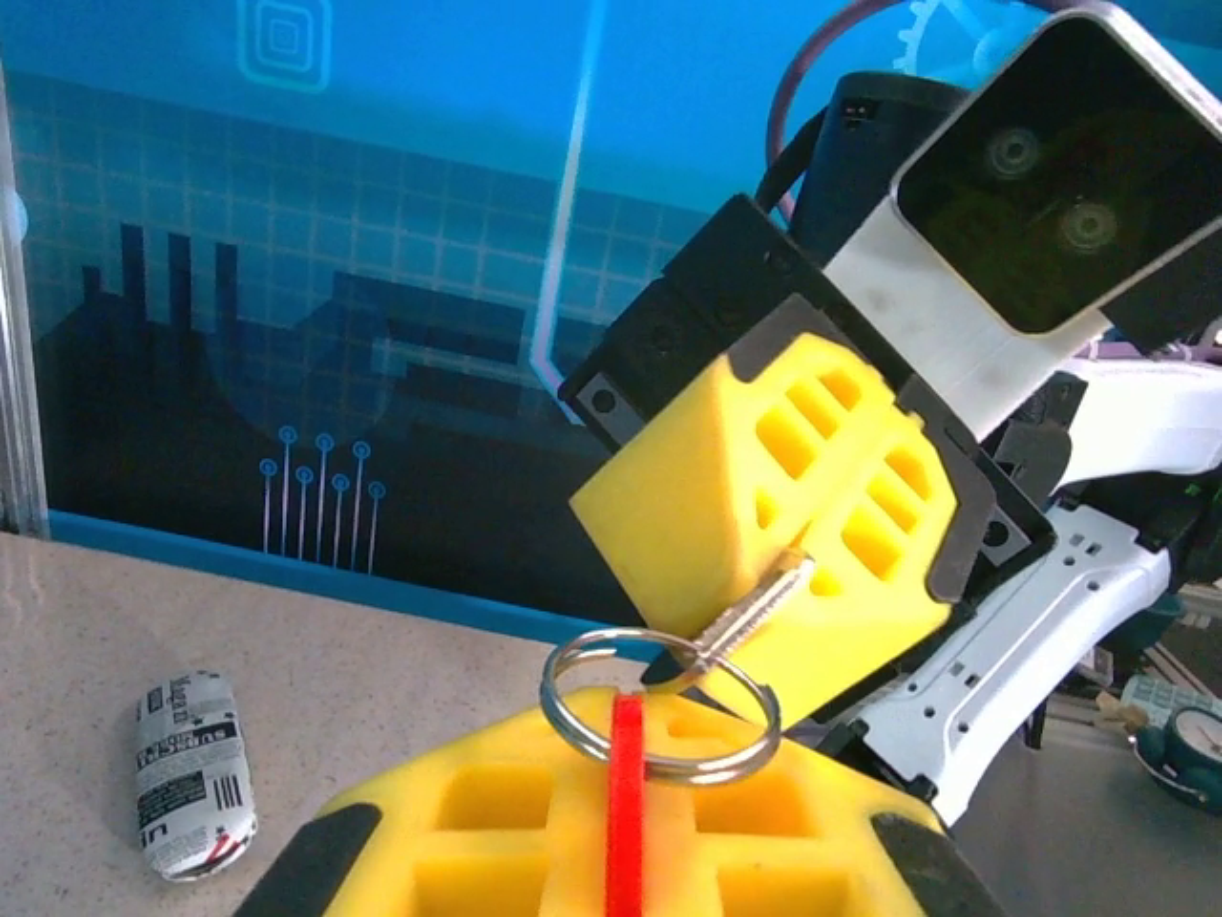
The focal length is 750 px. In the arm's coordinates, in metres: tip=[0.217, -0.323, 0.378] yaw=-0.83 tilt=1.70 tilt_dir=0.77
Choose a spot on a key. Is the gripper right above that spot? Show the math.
Key: pixel (758, 608)
Where the gripper would land: (620, 730)
Gap right in the image ≈ 0.013 m
Gap up in the image ≈ -0.001 m
Image right, in the arm's axes = (cos(yaw), sin(yaw)) = (cos(-0.83), sin(-0.83)) = (0.675, -0.738)
Image up, in the arm's axes = (-sin(yaw), cos(yaw)) = (0.738, 0.675)
Move = gap right × image right + gap up × image up = 0.013 × (0.675, -0.738) + (-0.001) × (0.738, 0.675) = (0.008, -0.010) m
New position = tip + move = (0.217, -0.323) + (0.008, -0.010) = (0.225, -0.333) m
Length of the move = √(0.008² + (-0.010)²) = 0.013 m
Lined up (within 0.02 m)? 0.013 < 0.02, so yes
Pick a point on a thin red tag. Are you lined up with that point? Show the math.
Thin red tag: pixel (625, 812)
Where the gripper would land: (620, 730)
Gap right in the image ≈ -0.002 m
Gap up in the image ≈ -0.028 m
Image right, in the arm's axes = (cos(yaw), sin(yaw)) = (cos(-0.83), sin(-0.83)) = (0.675, -0.738)
Image up, in the arm's axes = (-sin(yaw), cos(yaw)) = (0.738, 0.675)
Move = gap right × image right + gap up × image up = -0.002 × (0.675, -0.738) + (-0.028) × (0.738, 0.675) = (-0.022, -0.017) m
New position = tip + move = (0.217, -0.323) + (-0.022, -0.017) = (0.195, -0.340) m
Length of the move = √((-0.022)² + (-0.017)²) = 0.028 m
Lined up (within 0.02 m)? 0.028 ≥ 0.02, so no
